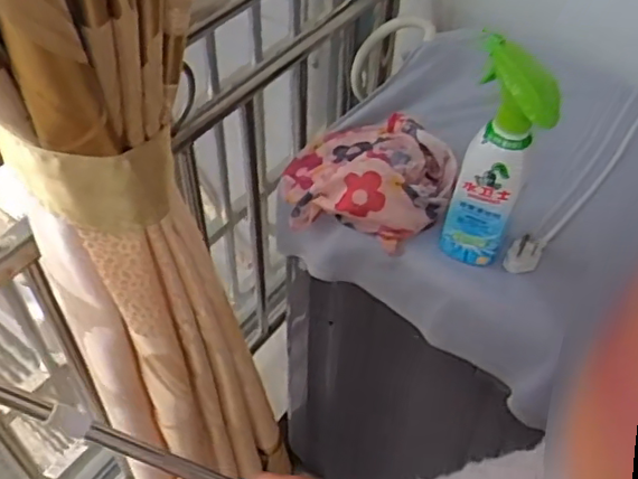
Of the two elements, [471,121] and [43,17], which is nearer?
[43,17]

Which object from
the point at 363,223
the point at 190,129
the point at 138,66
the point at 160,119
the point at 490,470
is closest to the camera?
the point at 138,66

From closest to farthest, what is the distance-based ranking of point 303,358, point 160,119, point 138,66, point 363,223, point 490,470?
1. point 138,66
2. point 160,119
3. point 490,470
4. point 363,223
5. point 303,358

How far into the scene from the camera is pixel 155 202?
448 millimetres

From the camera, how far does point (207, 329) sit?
0.560 m

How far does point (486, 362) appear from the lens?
72.9 cm

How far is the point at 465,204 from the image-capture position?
67.0 centimetres

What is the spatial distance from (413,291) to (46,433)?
0.715 meters

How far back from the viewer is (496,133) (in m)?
0.616

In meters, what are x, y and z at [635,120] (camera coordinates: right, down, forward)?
(0.425, -0.160, 0.902)

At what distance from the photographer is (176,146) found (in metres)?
0.867

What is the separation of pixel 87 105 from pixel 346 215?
0.404 meters

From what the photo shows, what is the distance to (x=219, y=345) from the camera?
1.926 feet

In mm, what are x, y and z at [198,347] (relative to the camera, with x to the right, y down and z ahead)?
(-103, 93, 574)

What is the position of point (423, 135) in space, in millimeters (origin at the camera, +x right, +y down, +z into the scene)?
(119, -118, 762)

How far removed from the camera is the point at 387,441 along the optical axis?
5.161 feet

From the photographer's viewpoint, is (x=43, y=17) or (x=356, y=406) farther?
(x=356, y=406)

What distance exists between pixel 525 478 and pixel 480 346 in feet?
0.796

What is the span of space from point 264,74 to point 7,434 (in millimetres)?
707

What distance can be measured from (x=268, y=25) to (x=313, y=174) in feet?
2.737

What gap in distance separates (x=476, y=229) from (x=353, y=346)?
0.878 m

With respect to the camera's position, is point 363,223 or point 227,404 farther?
point 363,223

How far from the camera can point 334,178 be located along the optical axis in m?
0.727
